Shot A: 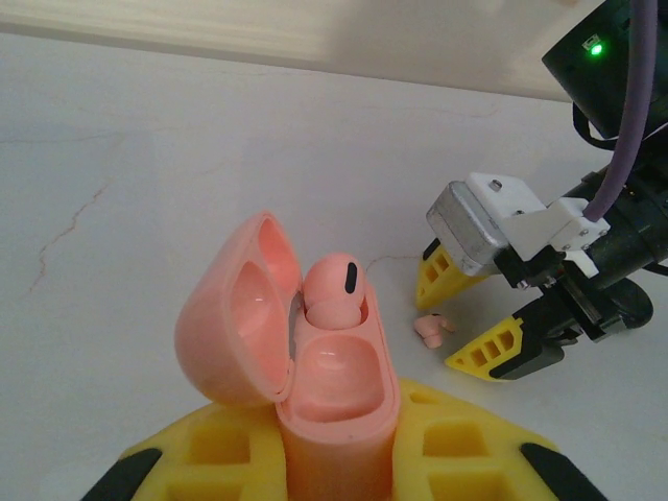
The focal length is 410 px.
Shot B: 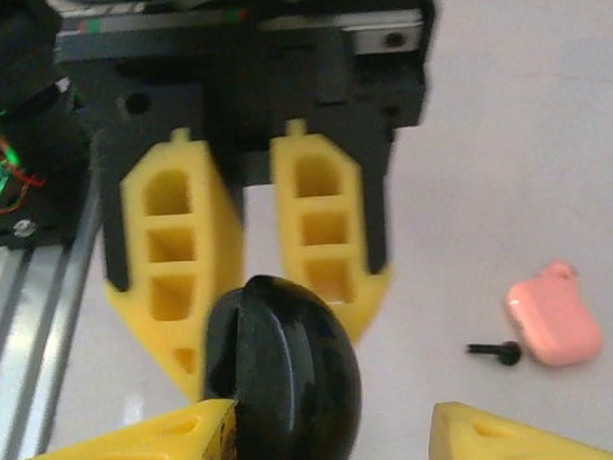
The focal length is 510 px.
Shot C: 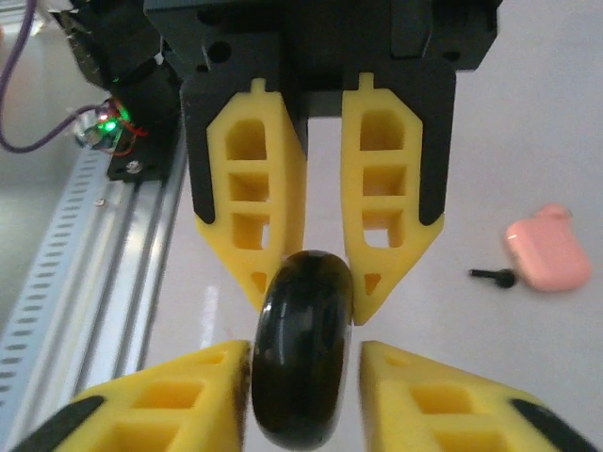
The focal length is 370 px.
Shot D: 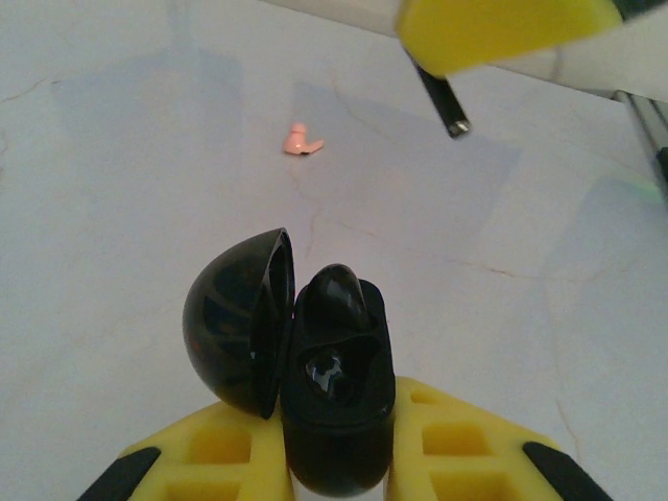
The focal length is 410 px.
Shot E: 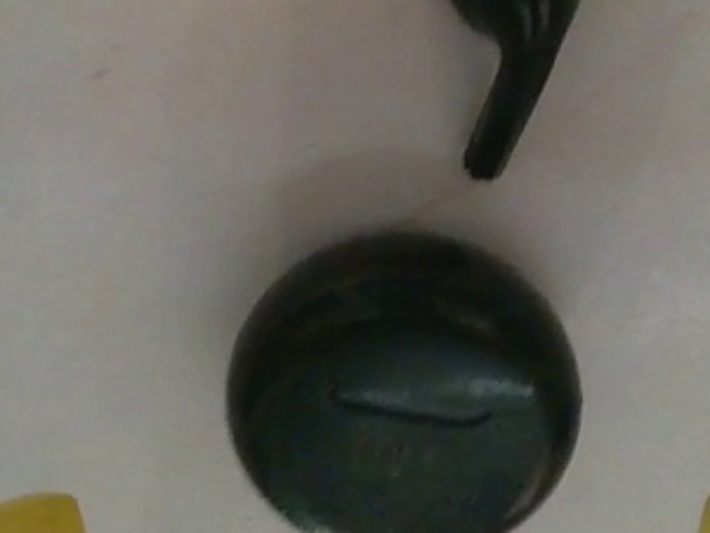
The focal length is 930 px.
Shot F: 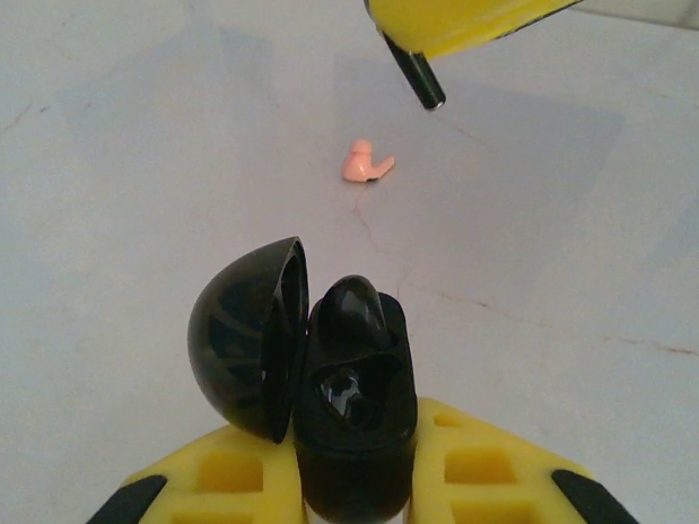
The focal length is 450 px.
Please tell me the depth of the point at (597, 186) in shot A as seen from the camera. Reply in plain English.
The point at (597, 186) in shot A has a depth from the camera of 0.216 m.
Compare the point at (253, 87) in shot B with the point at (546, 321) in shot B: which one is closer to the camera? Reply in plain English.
Of the point at (253, 87) in shot B and the point at (546, 321) in shot B, the camera is closer to the point at (253, 87) in shot B.
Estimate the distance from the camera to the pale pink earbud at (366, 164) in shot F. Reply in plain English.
The pale pink earbud at (366, 164) in shot F sits 0.228 m from the camera.
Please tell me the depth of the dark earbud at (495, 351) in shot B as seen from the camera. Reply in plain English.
The dark earbud at (495, 351) in shot B sits 0.306 m from the camera.
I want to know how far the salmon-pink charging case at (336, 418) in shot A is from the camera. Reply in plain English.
Relative to the camera, the salmon-pink charging case at (336, 418) in shot A sits at a depth of 0.069 m.
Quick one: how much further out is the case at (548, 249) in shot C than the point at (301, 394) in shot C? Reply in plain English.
With the point at (301, 394) in shot C set to zero depth, the case at (548, 249) in shot C sits at 0.197 m.
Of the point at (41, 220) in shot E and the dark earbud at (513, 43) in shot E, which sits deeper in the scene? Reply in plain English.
Of the pair the point at (41, 220) in shot E and the dark earbud at (513, 43) in shot E, the one farther out is the point at (41, 220) in shot E.
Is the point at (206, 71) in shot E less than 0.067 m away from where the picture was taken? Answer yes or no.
No
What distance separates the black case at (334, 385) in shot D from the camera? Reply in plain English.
The camera is separated from the black case at (334, 385) in shot D by 0.075 m.
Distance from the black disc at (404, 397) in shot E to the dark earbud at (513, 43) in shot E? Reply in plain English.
Going straight from the dark earbud at (513, 43) in shot E to the black disc at (404, 397) in shot E covers 0.046 m.
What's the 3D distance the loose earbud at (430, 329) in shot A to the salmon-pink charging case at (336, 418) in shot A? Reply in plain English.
A straight line from the loose earbud at (430, 329) in shot A to the salmon-pink charging case at (336, 418) in shot A would be 0.214 m long.
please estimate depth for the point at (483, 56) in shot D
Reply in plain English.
The depth of the point at (483, 56) in shot D is 0.085 m.
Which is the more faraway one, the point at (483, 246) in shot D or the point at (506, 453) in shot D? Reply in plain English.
Comparing the point at (483, 246) in shot D with the point at (506, 453) in shot D, the object at greater depth is the point at (483, 246) in shot D.
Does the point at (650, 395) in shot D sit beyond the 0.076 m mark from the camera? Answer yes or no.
Yes
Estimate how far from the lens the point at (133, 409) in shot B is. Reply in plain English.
The point at (133, 409) in shot B lies at roughly 0.308 m from the camera.
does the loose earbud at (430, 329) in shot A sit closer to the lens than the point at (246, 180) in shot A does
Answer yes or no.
Yes
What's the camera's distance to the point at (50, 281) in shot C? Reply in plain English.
Relative to the camera, the point at (50, 281) in shot C sits at a depth of 0.336 m.
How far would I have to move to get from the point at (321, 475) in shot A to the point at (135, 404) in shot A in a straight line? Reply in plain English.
Measured point to point, the point at (321, 475) in shot A and the point at (135, 404) in shot A are 0.185 m apart.
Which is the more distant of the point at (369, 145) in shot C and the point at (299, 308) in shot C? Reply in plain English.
Between the point at (369, 145) in shot C and the point at (299, 308) in shot C, the greater distance from the camera belongs to the point at (369, 145) in shot C.
